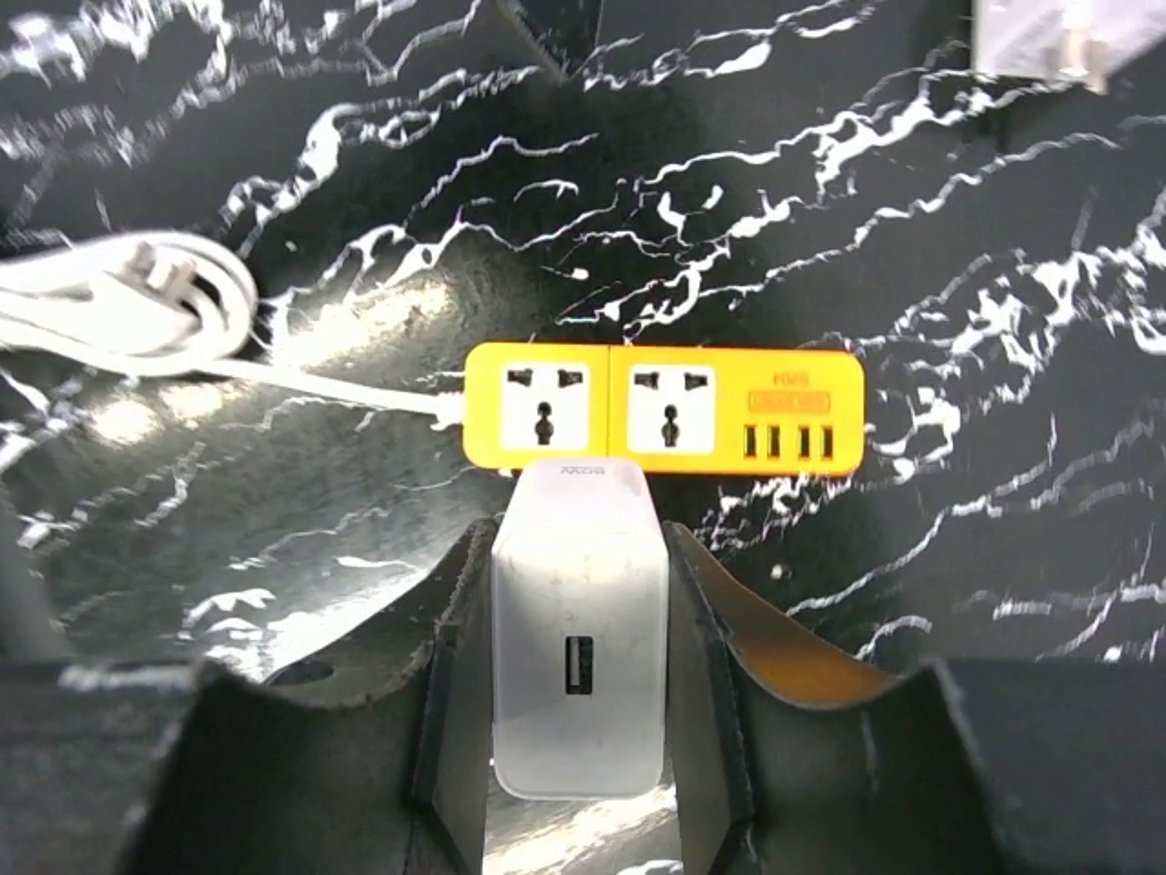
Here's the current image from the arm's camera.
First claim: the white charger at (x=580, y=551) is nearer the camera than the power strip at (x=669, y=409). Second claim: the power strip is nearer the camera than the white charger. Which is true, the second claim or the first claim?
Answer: The first claim.
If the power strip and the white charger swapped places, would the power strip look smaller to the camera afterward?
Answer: No.
